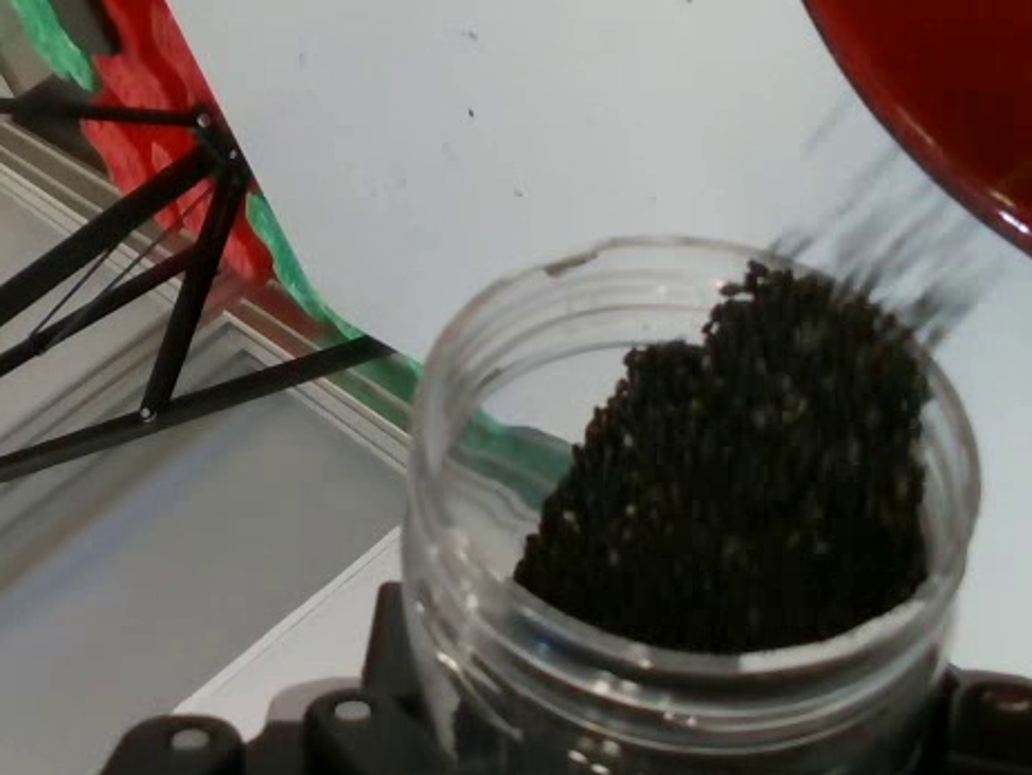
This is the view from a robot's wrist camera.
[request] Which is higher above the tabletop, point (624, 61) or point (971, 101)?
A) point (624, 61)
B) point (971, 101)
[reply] B)
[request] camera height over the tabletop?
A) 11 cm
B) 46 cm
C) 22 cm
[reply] C)
